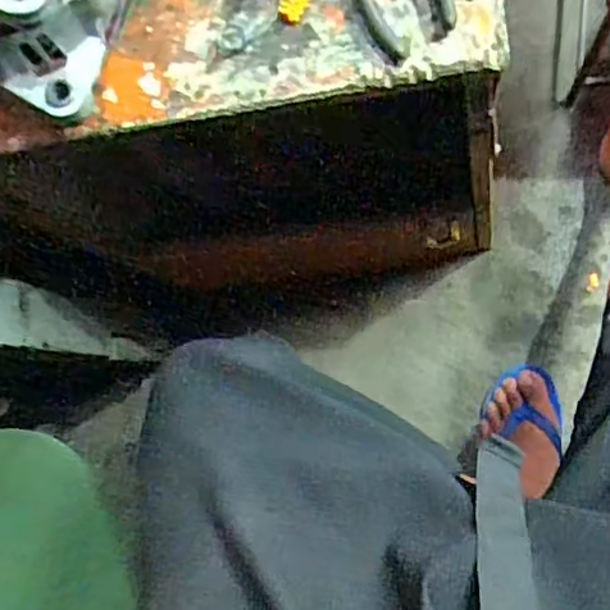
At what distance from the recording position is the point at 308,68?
508 millimetres

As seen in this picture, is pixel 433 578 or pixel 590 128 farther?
pixel 590 128

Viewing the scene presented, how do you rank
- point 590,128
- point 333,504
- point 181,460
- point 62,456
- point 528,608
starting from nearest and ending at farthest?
1. point 528,608
2. point 333,504
3. point 181,460
4. point 62,456
5. point 590,128

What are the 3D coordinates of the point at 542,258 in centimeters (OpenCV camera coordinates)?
(31.2, -5.9, 93.5)

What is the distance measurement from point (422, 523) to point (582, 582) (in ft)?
0.299

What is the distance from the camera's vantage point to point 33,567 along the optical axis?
0.736 metres

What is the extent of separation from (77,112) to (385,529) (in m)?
0.312

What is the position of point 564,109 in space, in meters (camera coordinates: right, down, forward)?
(0.338, -0.247, 0.951)

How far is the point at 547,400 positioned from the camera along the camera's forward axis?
0.846 metres

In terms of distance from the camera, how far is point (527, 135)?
0.961m

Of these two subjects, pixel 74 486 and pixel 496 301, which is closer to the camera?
pixel 74 486

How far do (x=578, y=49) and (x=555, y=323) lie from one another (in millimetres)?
345

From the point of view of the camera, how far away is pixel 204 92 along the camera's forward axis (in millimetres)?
524

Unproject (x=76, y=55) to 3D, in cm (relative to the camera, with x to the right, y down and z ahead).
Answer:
(-13.2, -14.3, 49.2)

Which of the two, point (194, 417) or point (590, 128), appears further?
point (590, 128)

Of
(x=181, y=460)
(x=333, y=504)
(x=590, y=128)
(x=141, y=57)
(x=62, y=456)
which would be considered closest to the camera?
(x=333, y=504)

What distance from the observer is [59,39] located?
48.4 cm

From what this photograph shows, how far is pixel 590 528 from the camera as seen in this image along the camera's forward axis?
377 millimetres

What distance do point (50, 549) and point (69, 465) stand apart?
89 millimetres

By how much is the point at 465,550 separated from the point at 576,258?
662mm

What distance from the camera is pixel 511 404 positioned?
87.3 cm

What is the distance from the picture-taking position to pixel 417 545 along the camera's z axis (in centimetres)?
36.6

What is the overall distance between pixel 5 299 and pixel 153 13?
11.78 inches
